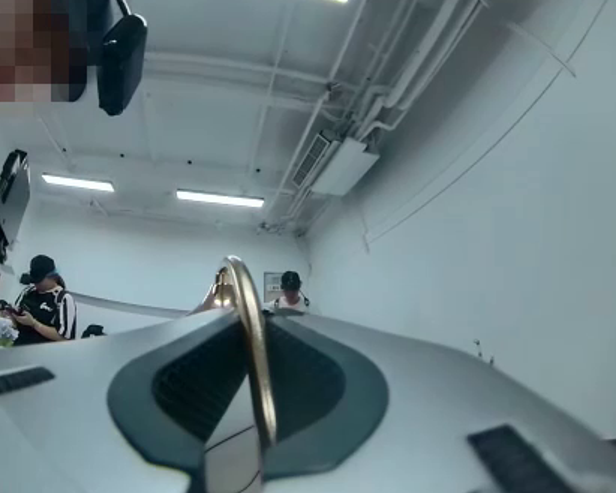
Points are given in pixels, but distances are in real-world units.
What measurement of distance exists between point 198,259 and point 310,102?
9.829 ft

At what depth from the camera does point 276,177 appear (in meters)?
3.326

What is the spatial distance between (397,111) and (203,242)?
3.444m

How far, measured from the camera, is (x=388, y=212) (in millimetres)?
2505

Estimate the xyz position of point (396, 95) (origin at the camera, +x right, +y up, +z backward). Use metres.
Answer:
(0.754, 1.127, -1.513)

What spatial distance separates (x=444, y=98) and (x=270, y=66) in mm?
1630

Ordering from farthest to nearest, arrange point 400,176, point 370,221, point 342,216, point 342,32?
point 342,216
point 370,221
point 400,176
point 342,32

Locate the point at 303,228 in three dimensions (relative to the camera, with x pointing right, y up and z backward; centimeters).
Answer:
(-8.1, 34.5, -443.9)

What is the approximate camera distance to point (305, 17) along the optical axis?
1.332 m

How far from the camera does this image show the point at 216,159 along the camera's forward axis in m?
2.750

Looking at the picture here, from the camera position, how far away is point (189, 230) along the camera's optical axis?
11.813 ft

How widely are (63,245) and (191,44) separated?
3.823 metres

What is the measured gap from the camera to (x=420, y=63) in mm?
1246

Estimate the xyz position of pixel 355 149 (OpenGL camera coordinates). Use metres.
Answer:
(0.519, 0.961, -2.174)

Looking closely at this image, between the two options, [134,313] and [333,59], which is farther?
[134,313]

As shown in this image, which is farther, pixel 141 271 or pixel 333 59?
pixel 141 271

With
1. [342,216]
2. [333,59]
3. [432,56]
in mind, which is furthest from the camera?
[342,216]

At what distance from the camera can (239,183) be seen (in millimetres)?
3219

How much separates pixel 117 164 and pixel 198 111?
1.588 metres

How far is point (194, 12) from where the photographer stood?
106.1cm

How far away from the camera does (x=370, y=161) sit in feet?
7.841

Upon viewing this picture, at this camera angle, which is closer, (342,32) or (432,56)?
(432,56)

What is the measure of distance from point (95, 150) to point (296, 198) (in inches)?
121.67
